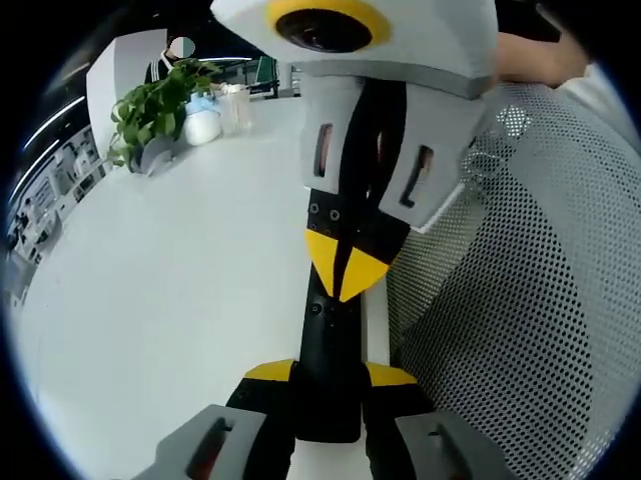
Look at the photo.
Prompt: Range to point 282,305?
A. 151 mm
B. 286 mm
C. 540 mm
D. 80 mm
Response: A

Prompt: I'd like to know which is nearer the camera: point 277,202 or point 292,291.
A. point 292,291
B. point 277,202
Response: A

Prompt: Checking: how far is point 173,247 from my camera right now?
A. 628 mm
B. 343 mm
C. 102 mm
D. 187 mm
Response: D

Prompt: Which of these two is further from the camera: point 156,239, point 181,192?
A. point 156,239
B. point 181,192
Response: B

